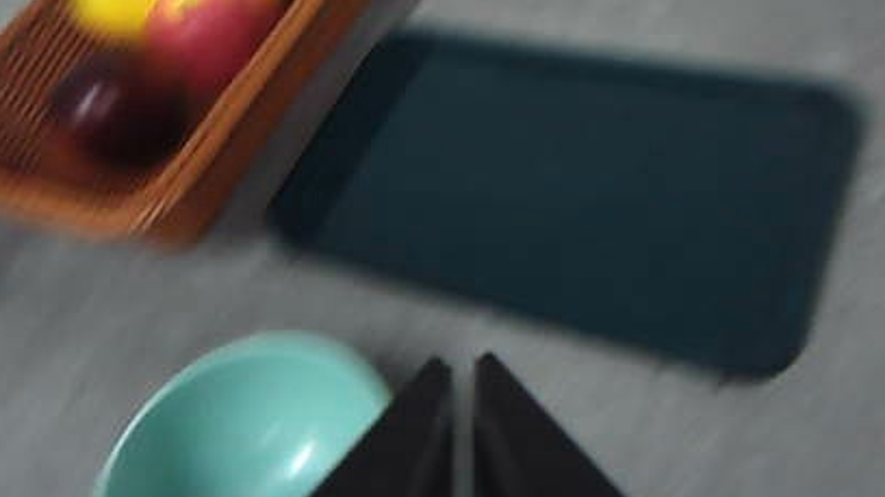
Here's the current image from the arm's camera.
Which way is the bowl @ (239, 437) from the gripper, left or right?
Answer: left
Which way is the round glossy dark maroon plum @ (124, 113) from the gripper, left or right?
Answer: left
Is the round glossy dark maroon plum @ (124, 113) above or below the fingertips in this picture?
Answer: In the picture, the round glossy dark maroon plum @ (124, 113) is above the fingertips.
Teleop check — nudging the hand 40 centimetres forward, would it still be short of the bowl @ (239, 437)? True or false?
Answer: false
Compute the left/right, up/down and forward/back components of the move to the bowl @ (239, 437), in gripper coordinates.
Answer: Go 9.2 centimetres left, 18.9 centimetres down and 23.8 centimetres forward.
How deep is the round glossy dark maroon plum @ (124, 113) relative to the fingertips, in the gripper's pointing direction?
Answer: That'd be 39.8 centimetres.
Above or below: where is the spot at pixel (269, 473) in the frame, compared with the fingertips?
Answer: The spot at pixel (269, 473) appears below the fingertips in the frame.
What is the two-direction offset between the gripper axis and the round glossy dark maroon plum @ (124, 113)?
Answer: Shift 18.0 centimetres left and 10.0 centimetres down.
